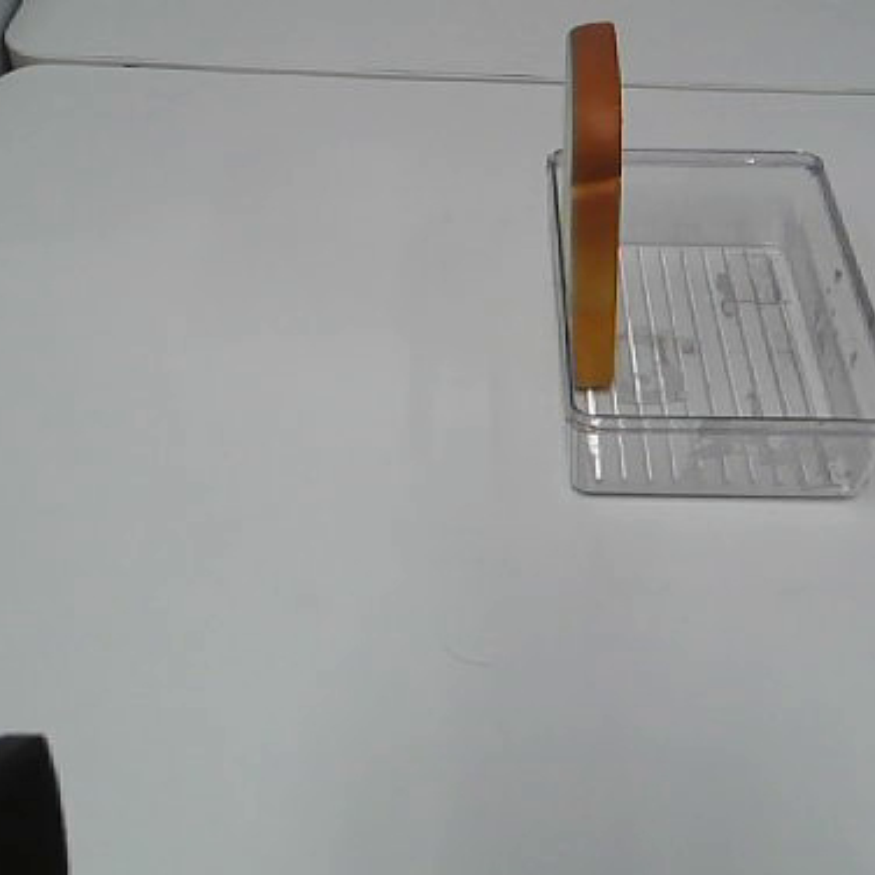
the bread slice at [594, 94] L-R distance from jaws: 2.0 inches to the right.
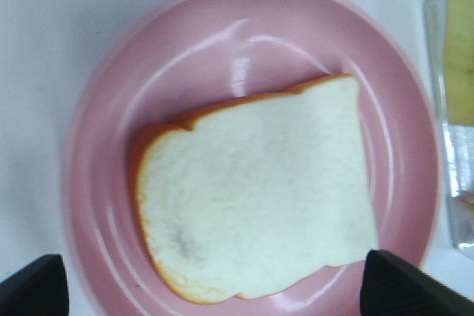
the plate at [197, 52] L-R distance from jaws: 0.3 inches to the left.
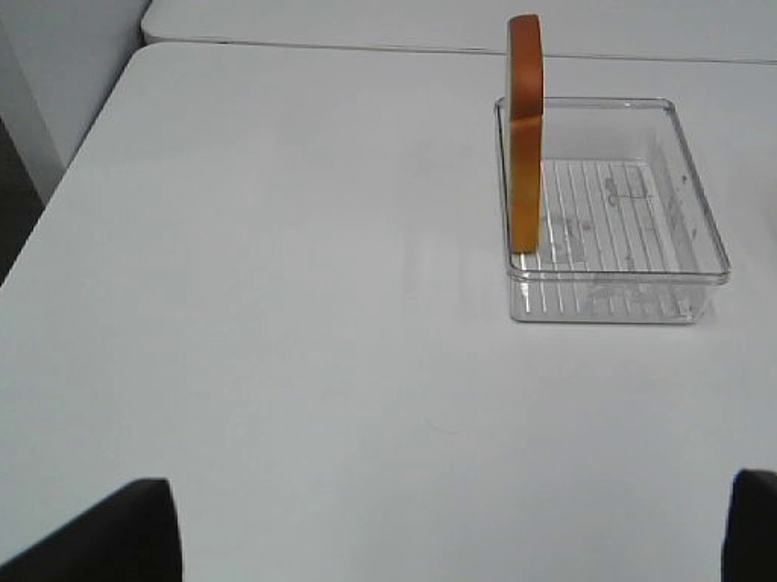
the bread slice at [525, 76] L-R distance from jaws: 1.9 inches to the right.
